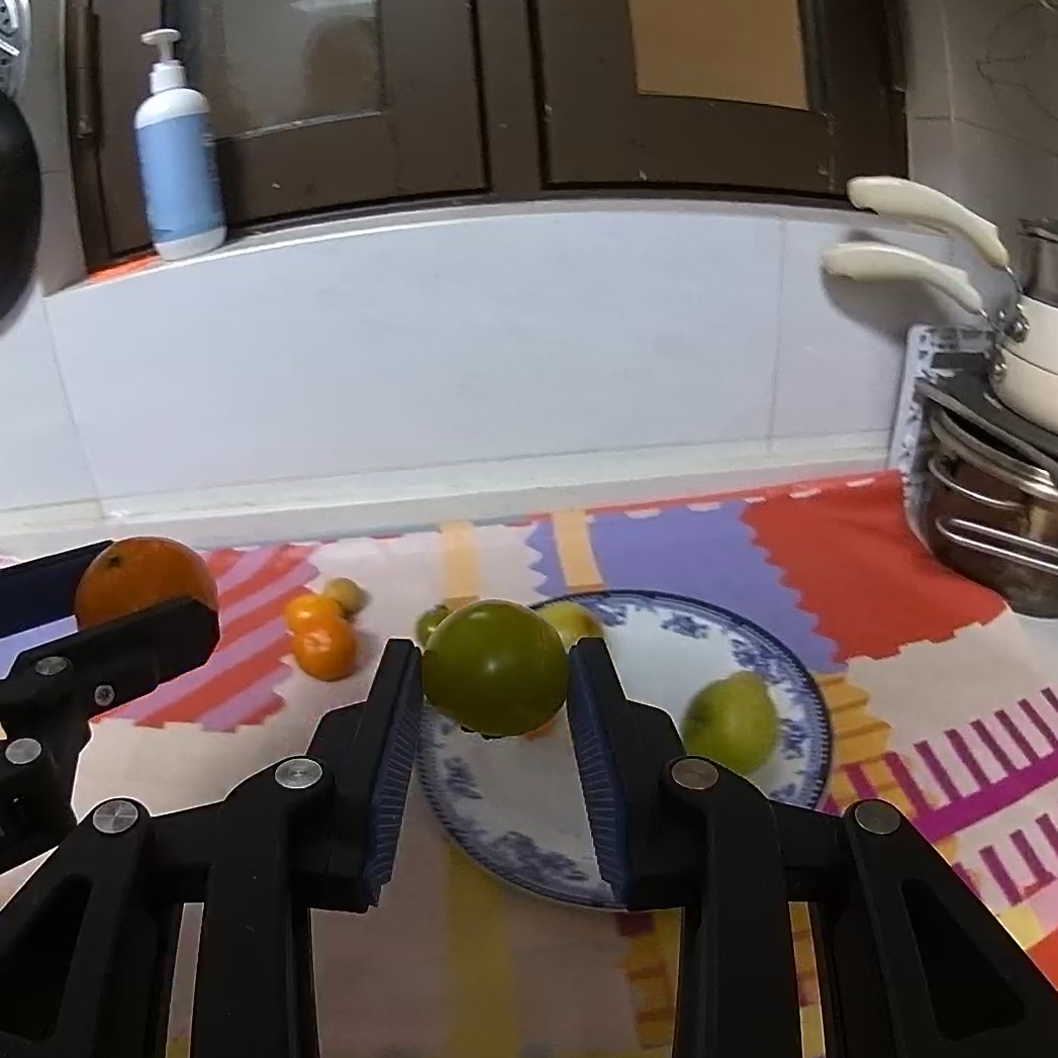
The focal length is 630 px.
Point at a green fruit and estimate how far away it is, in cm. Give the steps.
Location: (493, 666)
Edges: (421, 668), (567, 668)
Size in pixels = 567 - 421 = 146 px
Physical size ≈ 2.7 cm
Depth = focal length * physical size / size in pixels = 630 * 2.7 / 146 = 11.7 cm
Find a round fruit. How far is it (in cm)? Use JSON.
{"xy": [133, 575], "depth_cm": 13.8}
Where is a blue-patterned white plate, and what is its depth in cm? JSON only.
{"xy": [504, 798], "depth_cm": 27.1}
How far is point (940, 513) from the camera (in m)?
0.39
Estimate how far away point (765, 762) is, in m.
0.27
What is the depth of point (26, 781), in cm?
7.0
